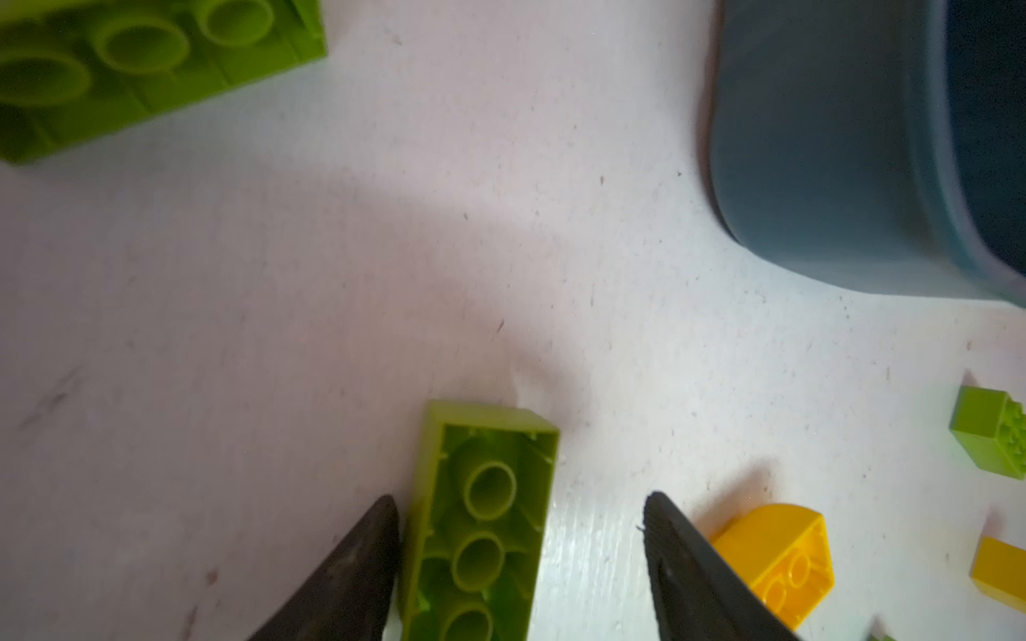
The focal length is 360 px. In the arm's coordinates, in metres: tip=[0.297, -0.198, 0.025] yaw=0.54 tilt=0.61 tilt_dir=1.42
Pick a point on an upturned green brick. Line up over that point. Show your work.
Upturned green brick: pixel (482, 521)
Spot straight below the gripper: (513, 522)
Error right in the picture ≈ -0.008 m
Error up in the picture ≈ 0.002 m
Picture right, in the arm's axes = (cos(yaw), sin(yaw)) = (cos(0.54), sin(0.54)) = (0.858, 0.514)
Picture up, in the arm's axes = (-sin(yaw), cos(yaw)) = (-0.514, 0.858)
Move = error right * picture right + error up * picture up = -0.008 * (0.858, 0.514) + 0.002 * (-0.514, 0.858) = (-0.008, -0.002) m
Target = tip + move = (0.297, -0.198) + (-0.008, -0.002) = (0.289, -0.200) m
Length of the move = sqrt((-0.008)^2 + (-0.002)^2) = 0.008 m
Already lined up (within 0.02 m)? 0.008 < 0.02, so yes
